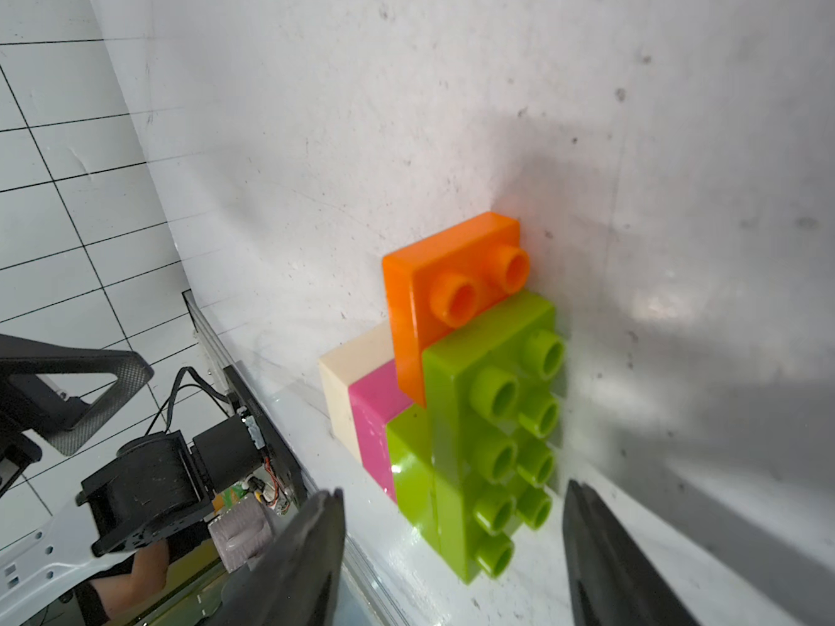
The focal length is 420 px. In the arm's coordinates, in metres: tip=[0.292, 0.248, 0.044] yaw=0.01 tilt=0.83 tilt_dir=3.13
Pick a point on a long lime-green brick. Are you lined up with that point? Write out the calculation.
Long lime-green brick: at (492, 417)
Going straight down, the gripper lands at: (460, 509)
Offset right in the image ~ 0.004 m
Offset up in the image ~ 0.026 m
Image right, in the arm's axes = (cos(yaw), sin(yaw)) = (cos(0.01), sin(0.01)) = (1.000, 0.010)
Image up, in the arm's axes = (-sin(yaw), cos(yaw)) = (-0.010, 1.000)
Move = offset right * image right + offset up * image up = 0.004 * (1.000, 0.010) + 0.026 * (-0.010, 1.000) = (0.004, 0.026) m
New position = tip + move = (0.292, 0.248) + (0.004, 0.026) = (0.296, 0.274) m
Length of the move = sqrt(0.004**2 + 0.026**2) = 0.026 m
Lined up (within 0.02 m)? 0.026 >= 0.02, so no
